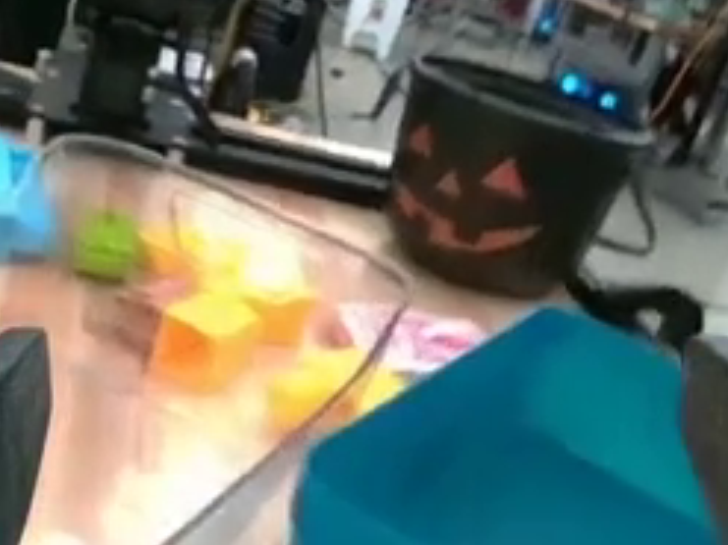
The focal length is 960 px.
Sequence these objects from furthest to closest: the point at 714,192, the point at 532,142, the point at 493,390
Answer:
the point at 714,192
the point at 532,142
the point at 493,390

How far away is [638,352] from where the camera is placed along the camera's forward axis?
1.672 feet

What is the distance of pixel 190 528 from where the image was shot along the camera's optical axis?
1.221ft

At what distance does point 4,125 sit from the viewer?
2.340 feet

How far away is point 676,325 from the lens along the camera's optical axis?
732mm

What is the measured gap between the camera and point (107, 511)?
1.197 ft

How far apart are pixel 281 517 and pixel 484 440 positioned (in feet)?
0.455

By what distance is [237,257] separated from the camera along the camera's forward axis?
61.6 centimetres

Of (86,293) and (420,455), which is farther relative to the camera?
(86,293)

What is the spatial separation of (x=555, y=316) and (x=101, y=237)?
0.841 ft

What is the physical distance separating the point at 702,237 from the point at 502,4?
1458 millimetres

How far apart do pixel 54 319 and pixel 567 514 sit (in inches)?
10.63

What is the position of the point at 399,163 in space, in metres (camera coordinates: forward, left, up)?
(0.709, -0.025, 0.081)

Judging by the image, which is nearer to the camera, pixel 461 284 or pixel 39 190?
pixel 39 190

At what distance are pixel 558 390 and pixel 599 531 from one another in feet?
0.275

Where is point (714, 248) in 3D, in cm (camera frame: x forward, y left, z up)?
(458.3, -161.2, 11.7)

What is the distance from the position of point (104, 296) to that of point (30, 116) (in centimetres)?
25.9

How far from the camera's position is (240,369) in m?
0.491

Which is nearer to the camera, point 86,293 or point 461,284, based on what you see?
point 86,293

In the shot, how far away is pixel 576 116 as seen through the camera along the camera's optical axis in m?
0.765

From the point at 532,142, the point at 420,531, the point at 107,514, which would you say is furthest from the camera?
the point at 532,142

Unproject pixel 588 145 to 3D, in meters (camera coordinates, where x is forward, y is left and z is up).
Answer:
(0.643, -0.146, 0.084)

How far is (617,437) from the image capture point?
20.57 inches
